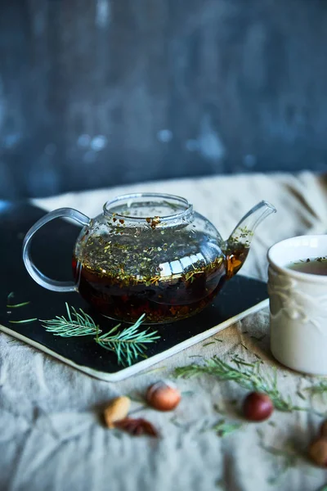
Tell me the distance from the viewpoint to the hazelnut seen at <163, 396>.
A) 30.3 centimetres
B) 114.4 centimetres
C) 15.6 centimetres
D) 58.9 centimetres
D)
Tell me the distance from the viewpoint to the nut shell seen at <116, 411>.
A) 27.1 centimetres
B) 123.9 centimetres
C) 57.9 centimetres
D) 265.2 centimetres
C)
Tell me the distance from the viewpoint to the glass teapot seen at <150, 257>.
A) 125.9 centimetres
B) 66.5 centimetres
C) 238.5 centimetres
B)
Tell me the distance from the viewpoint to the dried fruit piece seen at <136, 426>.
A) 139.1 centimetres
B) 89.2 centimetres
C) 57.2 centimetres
C)
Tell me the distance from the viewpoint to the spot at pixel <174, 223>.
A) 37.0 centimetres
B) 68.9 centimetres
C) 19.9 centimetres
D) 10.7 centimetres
B)
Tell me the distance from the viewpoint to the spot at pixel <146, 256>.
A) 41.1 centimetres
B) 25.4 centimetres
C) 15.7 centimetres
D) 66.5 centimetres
D)
